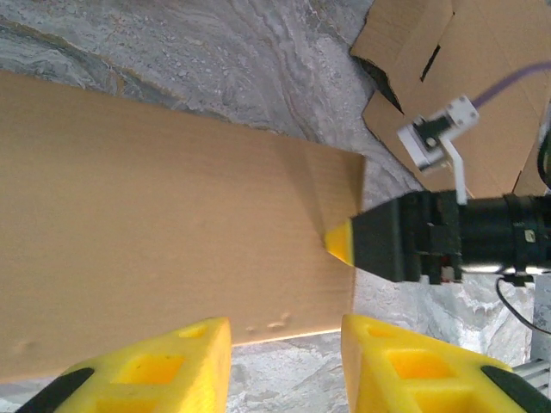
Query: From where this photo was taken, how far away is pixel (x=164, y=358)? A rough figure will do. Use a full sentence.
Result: The scene depth at pixel (x=164, y=358) is 7 cm.
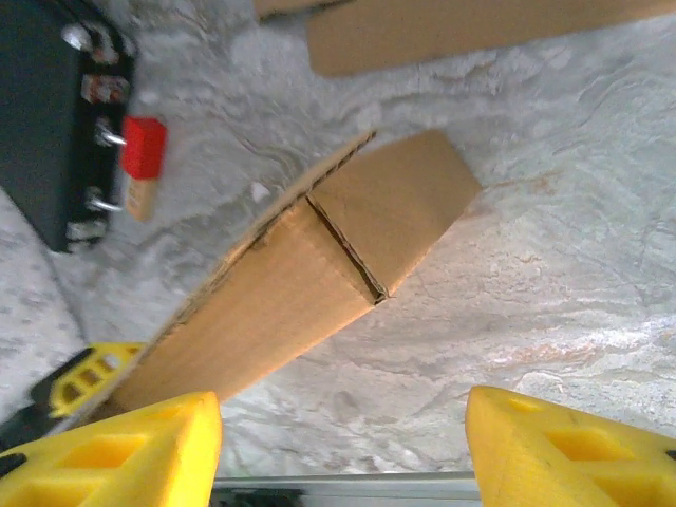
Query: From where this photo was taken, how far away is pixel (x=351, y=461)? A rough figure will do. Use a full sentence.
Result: The scene depth at pixel (x=351, y=461) is 41 cm.
